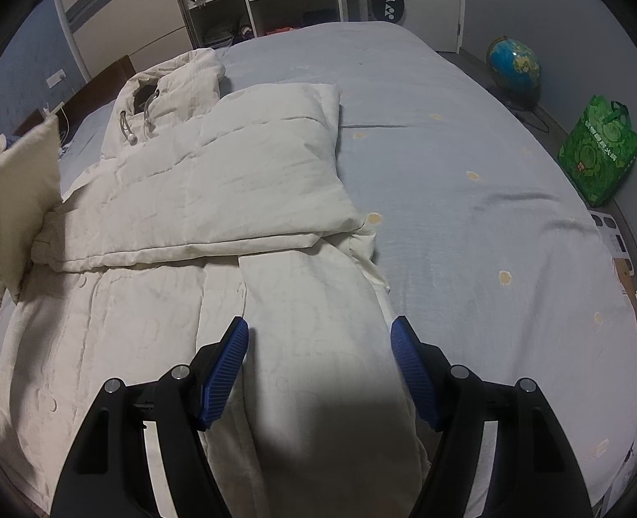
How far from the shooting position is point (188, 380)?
69mm

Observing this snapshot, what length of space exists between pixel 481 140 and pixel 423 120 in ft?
0.250

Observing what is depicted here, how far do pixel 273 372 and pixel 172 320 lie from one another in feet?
0.275

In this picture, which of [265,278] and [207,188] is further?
[207,188]

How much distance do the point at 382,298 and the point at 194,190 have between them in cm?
15.8

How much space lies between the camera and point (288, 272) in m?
0.147

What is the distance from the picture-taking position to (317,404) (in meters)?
0.099

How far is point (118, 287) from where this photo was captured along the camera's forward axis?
0.582 ft

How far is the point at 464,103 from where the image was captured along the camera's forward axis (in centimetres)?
28.3

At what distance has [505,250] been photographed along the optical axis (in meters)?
0.165

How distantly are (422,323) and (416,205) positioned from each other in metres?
0.099

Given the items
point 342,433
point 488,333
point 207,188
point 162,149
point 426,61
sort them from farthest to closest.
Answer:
point 426,61 → point 162,149 → point 207,188 → point 488,333 → point 342,433

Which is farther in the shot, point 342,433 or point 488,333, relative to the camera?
point 488,333

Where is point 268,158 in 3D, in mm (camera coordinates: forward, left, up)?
(172, 36, 73)

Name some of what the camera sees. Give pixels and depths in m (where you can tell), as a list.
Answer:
- green bag (600, 153)
- jacket (314, 319): 0.125 m
- cream pillow (21, 187)
- globe (514, 67)

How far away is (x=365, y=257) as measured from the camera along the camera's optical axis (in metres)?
0.165

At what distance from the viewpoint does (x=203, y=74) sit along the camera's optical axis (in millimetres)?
299

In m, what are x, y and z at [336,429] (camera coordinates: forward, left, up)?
(0.092, -0.008, -0.074)
